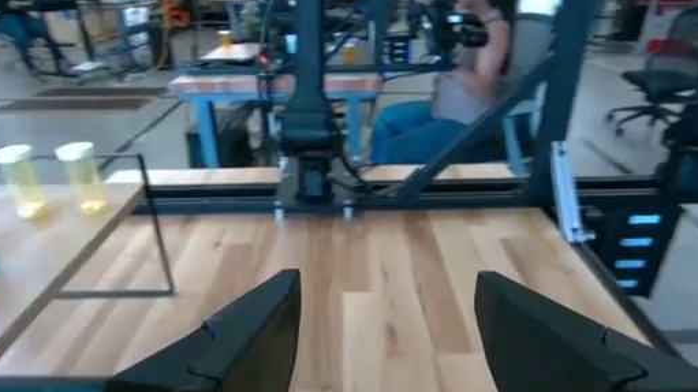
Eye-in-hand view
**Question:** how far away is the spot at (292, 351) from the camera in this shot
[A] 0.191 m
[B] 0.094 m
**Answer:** [B]

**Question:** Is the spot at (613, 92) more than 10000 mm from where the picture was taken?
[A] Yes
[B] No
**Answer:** [B]

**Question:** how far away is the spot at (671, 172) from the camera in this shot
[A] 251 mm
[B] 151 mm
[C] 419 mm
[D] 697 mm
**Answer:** [D]

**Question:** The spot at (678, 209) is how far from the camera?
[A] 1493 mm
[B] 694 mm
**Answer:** [B]

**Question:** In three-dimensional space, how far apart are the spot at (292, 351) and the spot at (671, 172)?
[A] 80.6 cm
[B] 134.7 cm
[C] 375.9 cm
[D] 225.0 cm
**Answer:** [A]

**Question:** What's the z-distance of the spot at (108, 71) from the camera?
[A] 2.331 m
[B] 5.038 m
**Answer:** [B]

